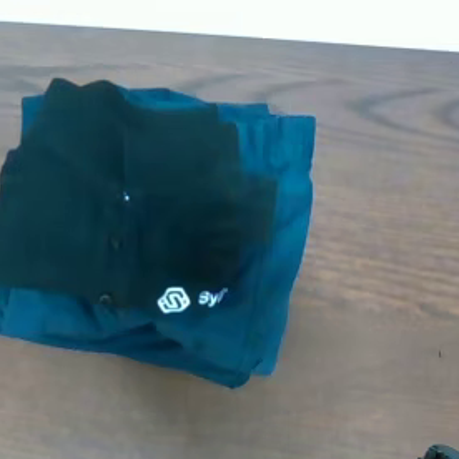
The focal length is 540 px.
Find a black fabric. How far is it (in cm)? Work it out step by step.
Location: (132, 215)
Endpoints: (0, 177), (271, 219)
Size in pixels = sqrt((271 - 0)**2 + (219 - 177)**2) = 274 px
True size ~ 22.0 cm
Depth = focal length * true size / size in pixels = 540 * 22.0 / 274 = 43.4 cm
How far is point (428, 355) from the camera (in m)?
0.475
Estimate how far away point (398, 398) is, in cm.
45.9
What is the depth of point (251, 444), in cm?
44.3
